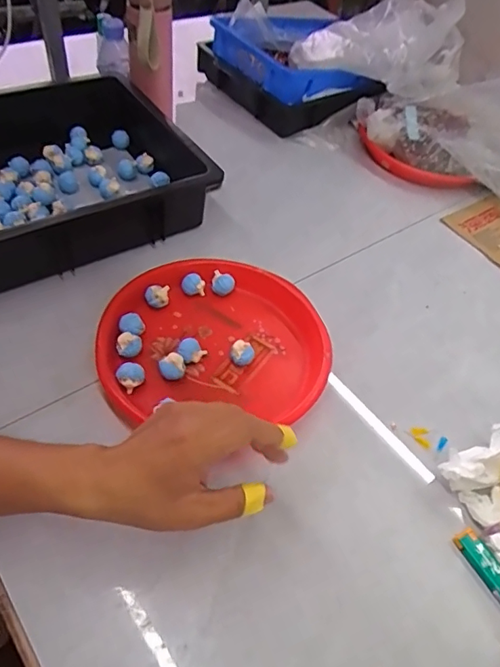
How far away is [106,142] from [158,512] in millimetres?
638

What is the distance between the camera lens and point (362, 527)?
48.7cm

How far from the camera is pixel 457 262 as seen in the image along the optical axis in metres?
0.74

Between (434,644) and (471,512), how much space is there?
12.7 centimetres

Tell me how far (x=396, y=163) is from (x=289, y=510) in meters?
0.62

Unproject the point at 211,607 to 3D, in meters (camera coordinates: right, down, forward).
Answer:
(-0.033, 0.231, 0.428)

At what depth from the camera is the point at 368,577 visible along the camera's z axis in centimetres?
45.8

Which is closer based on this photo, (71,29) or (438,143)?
(438,143)

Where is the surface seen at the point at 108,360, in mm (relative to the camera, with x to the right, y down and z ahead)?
(-149, 29, 533)

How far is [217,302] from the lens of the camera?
24.88 inches

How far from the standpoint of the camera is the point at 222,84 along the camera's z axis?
3.123 feet

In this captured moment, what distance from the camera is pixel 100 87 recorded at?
2.514ft

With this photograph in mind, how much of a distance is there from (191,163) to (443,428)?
0.49m

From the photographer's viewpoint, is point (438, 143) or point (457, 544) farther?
point (438, 143)

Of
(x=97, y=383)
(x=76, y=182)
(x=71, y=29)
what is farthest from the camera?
(x=71, y=29)

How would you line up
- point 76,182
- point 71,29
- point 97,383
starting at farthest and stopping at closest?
point 71,29 → point 76,182 → point 97,383

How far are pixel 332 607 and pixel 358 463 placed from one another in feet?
0.46

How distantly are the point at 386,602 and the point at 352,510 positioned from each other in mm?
83

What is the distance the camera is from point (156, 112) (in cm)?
73.9

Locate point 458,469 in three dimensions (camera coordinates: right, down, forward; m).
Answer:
(0.201, 0.131, 0.489)

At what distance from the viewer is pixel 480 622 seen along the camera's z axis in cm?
44.0

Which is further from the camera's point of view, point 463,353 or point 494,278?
point 494,278

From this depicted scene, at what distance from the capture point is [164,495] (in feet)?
1.18
